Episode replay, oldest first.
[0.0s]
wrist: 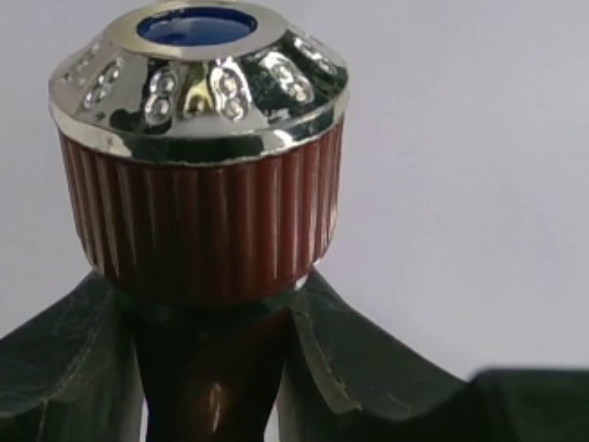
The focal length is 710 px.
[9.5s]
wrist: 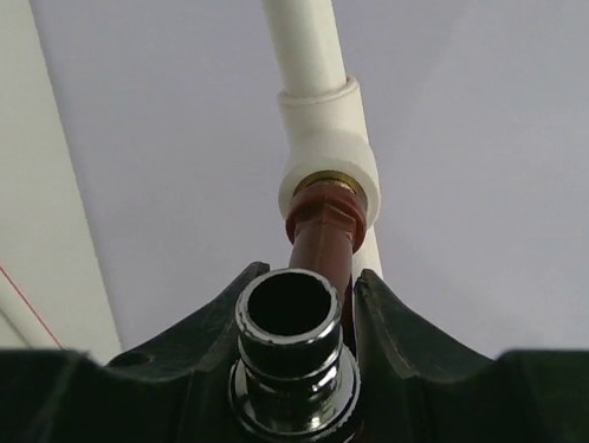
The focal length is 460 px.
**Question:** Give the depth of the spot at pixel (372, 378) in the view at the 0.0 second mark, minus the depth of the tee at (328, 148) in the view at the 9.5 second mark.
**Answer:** -8.4 centimeters

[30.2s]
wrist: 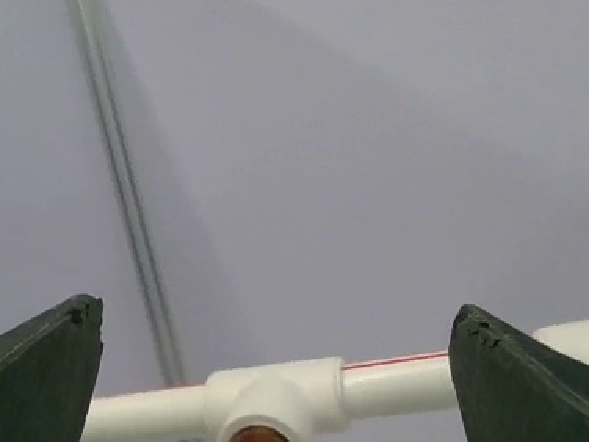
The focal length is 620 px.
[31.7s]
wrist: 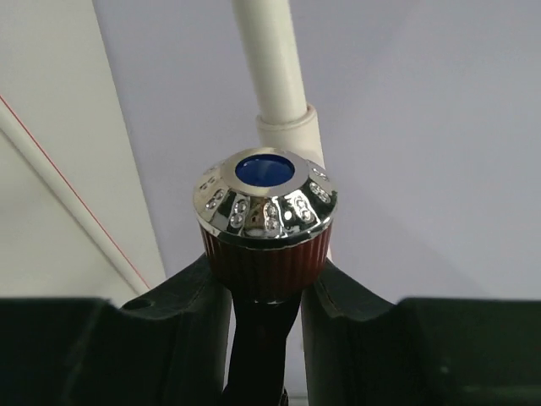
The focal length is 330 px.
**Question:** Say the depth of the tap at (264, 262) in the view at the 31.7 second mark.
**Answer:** 8.7 centimeters

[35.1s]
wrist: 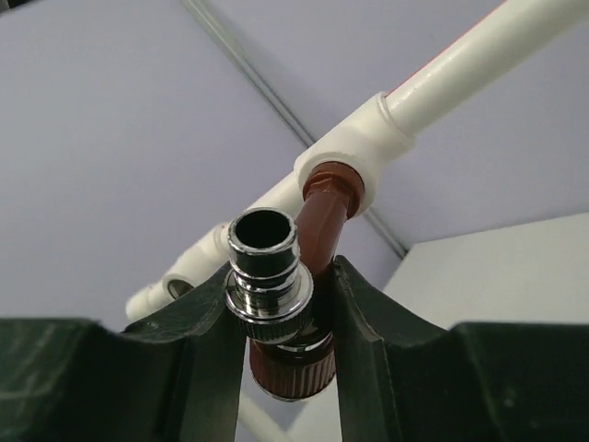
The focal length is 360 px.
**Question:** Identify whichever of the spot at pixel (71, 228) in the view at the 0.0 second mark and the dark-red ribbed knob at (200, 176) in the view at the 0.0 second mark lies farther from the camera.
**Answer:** the spot at pixel (71, 228) in the view at the 0.0 second mark

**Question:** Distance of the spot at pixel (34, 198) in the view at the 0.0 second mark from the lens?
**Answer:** 64.5 centimeters

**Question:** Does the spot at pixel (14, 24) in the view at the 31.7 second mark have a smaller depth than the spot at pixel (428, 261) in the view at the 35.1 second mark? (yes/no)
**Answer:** yes

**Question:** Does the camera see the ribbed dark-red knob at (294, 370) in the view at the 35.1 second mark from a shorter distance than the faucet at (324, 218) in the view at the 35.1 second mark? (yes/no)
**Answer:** yes

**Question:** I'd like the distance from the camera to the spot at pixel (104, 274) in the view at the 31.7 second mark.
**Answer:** 56.3 centimeters

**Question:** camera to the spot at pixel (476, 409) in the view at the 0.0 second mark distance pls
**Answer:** 3.7 centimeters

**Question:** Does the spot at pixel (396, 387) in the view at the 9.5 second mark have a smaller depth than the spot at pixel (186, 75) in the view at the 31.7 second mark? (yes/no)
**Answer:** yes

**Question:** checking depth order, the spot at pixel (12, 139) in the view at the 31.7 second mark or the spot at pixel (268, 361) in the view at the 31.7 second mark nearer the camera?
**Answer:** the spot at pixel (268, 361) in the view at the 31.7 second mark

